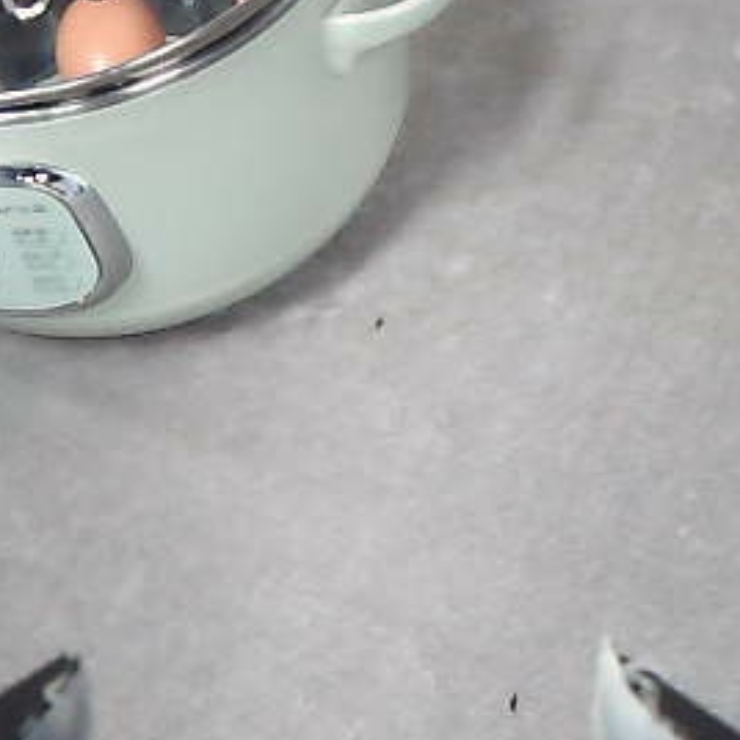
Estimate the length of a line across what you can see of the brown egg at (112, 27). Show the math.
Real span ≈ 4.1 cm
Edges: (57, 44), (155, 15)
Span in the image = √((155 - 57)² + (44 - 15)²) = 102 px
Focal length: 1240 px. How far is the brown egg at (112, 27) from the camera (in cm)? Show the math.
Distance from the camera = focal length × real span / span in the image = 1240 × 4.1 / 102 = 49.8 cm
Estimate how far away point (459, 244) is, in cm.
50.8
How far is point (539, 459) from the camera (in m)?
0.455
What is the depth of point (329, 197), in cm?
47.0
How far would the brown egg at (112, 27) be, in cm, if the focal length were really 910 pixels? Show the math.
Distance from the camera = focal length × real span / span in the image = 910 × 4.1 / 102 = 36.6 cm
